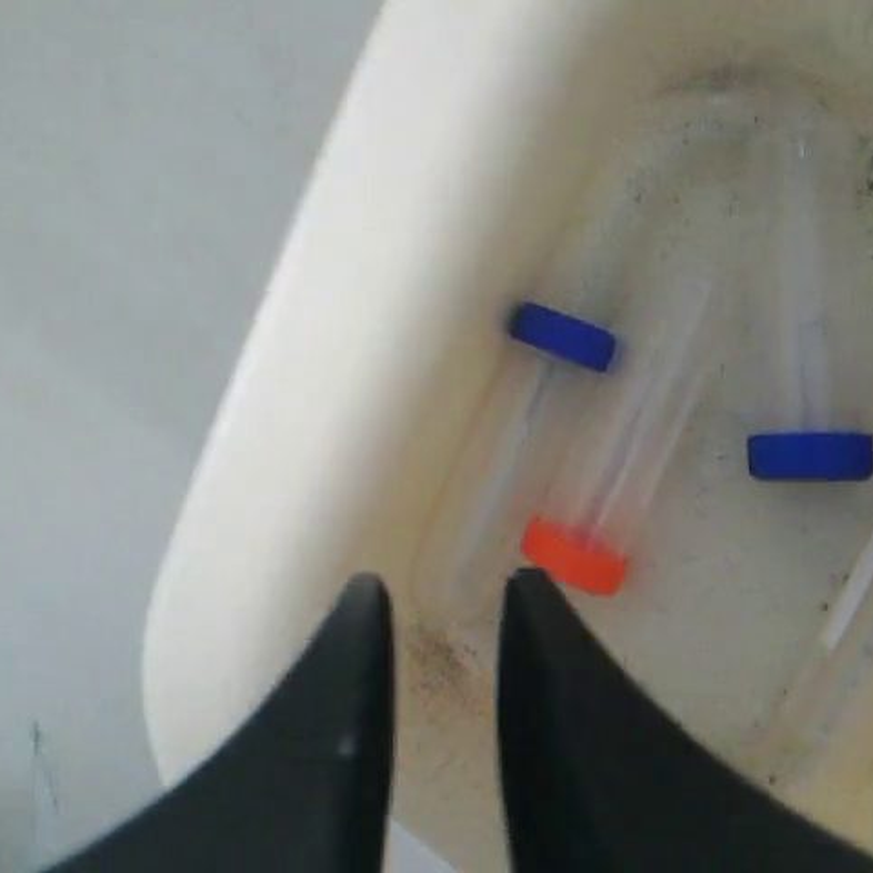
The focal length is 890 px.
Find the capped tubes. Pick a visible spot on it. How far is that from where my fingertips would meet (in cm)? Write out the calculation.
Where the fingertips would meet: pixel (441, 637), depth ≈ 12.0 cm
Capped tubes: pixel (810, 453), depth ≈ 27.4 cm
Forward = object depth - fingertip depth = 27.4 - 12.0 = 15.4 cm
Right of the fingertips ≈ 11.1 cm
Down from the fingertips ≈ -1.5 cm
Total distance = √(forward² + right² + down²) = √(15.4² + 11.1² + (-1.5)²) = 19.0 cm
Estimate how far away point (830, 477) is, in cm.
27.3
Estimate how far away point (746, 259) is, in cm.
29.4
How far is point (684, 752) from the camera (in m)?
0.077
